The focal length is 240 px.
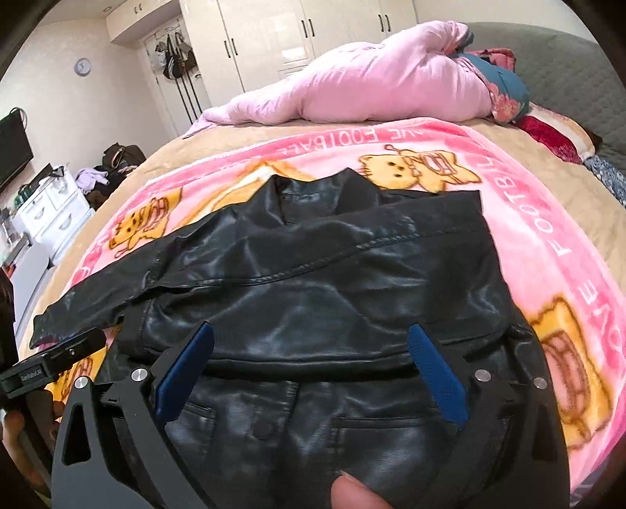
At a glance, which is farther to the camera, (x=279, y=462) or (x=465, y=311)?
(x=465, y=311)

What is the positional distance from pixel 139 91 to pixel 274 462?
3.705m

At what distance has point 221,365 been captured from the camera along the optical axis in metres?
0.176

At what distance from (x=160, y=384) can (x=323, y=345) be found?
0.131m

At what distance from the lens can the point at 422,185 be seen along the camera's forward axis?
13.38 inches

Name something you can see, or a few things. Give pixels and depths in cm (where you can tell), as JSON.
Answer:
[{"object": "jacket", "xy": [313, 282], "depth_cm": 21.0}, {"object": "bunched pink duvet", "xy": [372, 86], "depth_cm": 55.2}, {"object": "grey padded headboard", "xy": [567, 78]}, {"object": "chest", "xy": [391, 250], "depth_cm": 20.1}]

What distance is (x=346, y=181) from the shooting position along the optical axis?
1.042 feet

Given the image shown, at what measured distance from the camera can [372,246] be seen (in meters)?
0.206

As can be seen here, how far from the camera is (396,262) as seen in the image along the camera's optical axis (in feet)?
0.650

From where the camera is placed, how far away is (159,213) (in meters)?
0.461

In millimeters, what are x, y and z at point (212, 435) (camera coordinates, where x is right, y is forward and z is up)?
(-77, 136, -138)

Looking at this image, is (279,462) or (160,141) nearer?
(279,462)

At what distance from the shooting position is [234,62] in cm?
176.4

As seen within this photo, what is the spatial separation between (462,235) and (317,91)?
68.3cm

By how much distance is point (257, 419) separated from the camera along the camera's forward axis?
0.145 metres

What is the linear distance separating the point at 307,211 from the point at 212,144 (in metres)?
0.828

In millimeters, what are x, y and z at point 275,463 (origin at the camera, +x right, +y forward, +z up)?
(-24, 116, -138)

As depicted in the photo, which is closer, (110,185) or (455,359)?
(455,359)
